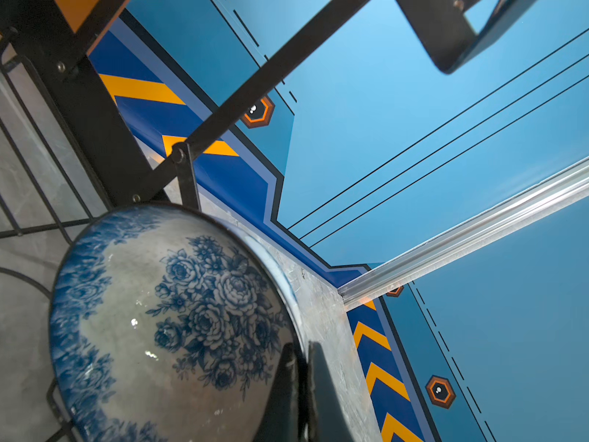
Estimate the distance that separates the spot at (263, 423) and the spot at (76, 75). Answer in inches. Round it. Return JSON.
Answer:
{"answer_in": 9}
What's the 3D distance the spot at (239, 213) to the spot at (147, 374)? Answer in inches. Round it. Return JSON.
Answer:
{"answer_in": 11}
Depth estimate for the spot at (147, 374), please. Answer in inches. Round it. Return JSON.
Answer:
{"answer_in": 5}
